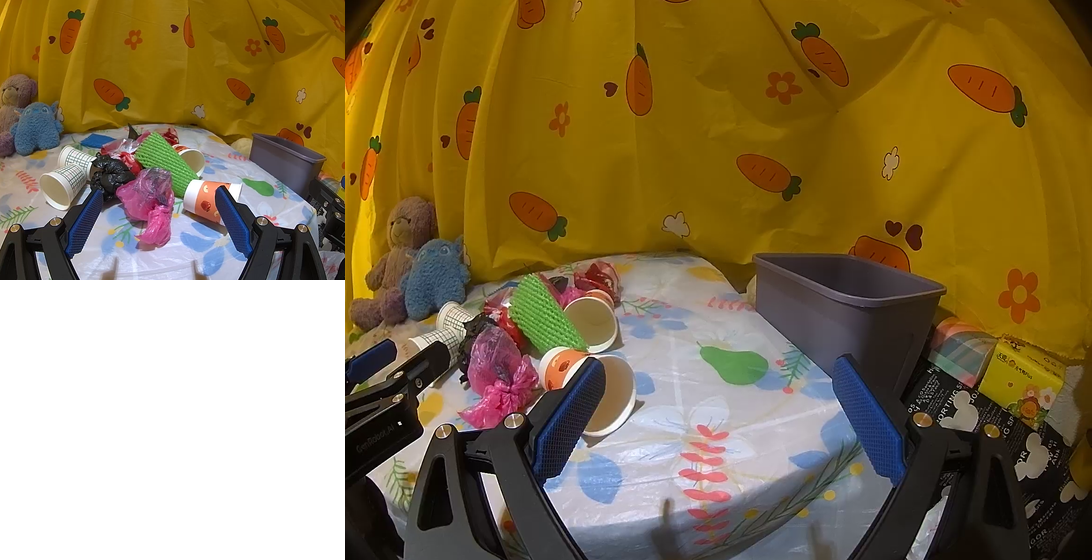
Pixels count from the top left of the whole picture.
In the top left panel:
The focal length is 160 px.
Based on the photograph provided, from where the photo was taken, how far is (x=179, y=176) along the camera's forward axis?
27.4 cm

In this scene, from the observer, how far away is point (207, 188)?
0.731 ft

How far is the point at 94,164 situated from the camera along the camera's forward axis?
0.266 meters

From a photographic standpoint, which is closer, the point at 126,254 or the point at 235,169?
the point at 126,254

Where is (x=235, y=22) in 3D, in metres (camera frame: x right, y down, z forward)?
(0.280, -0.499, 0.505)

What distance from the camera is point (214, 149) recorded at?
1.604ft

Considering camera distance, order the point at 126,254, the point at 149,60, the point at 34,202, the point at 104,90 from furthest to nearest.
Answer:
the point at 104,90 > the point at 149,60 > the point at 34,202 > the point at 126,254

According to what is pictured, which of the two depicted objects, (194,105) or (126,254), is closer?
(126,254)

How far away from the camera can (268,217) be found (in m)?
0.228

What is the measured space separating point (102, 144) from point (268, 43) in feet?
2.620

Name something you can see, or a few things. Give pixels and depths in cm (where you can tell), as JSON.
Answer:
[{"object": "crumpled black bag", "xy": [111, 175], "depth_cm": 24.5}, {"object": "purple teddy bear", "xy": [7, 111]}, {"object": "yellow carrot-print curtain", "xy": [161, 58], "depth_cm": 49.8}, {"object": "grey bin", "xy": [285, 161], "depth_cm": 33.1}, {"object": "orange printed paper cup", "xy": [210, 200], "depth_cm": 20.9}, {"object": "pink plastic bag", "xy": [150, 203], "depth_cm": 19.7}]

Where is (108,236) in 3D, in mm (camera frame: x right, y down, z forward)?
(-86, 133, 179)

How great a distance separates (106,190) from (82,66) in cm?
40.2

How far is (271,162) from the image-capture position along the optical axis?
0.377m

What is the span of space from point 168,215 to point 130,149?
0.168m

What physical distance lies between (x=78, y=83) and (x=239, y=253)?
0.581 m

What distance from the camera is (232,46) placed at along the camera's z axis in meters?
0.584

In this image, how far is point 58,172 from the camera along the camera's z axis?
0.209 meters
